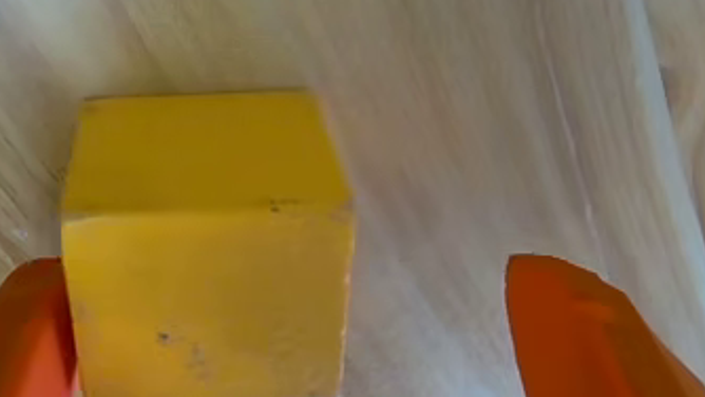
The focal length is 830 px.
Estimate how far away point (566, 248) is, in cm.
16.8
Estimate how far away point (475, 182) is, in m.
0.157
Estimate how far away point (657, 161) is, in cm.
15.8
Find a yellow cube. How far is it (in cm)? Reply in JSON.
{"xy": [205, 252], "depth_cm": 11.2}
